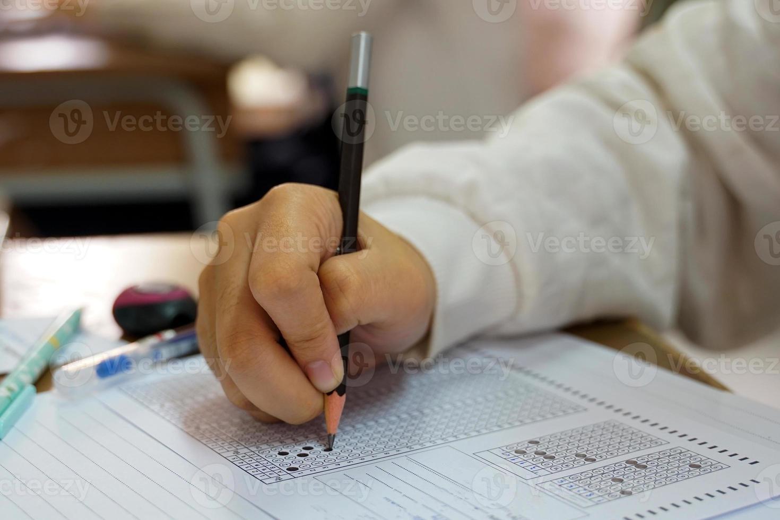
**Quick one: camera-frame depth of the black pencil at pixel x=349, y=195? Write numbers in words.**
Thirty-seven centimetres.

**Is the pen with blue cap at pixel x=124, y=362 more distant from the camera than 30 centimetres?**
Yes.

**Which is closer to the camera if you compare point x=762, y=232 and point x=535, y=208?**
Point x=535, y=208.

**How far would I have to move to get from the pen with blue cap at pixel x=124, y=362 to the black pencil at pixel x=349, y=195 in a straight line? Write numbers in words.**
Twelve centimetres.

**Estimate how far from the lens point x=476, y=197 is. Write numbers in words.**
Forty-five centimetres.

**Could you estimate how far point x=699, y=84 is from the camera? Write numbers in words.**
Fifty-one centimetres.

